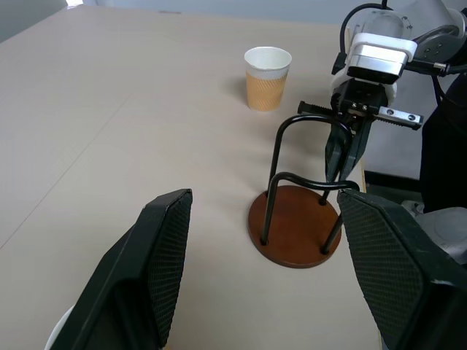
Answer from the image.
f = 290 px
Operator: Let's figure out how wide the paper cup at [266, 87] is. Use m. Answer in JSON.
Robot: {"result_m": 0.059}
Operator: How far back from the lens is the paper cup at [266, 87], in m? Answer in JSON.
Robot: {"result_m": 0.439}
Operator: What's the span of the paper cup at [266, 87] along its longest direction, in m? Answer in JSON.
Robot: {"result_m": 0.101}
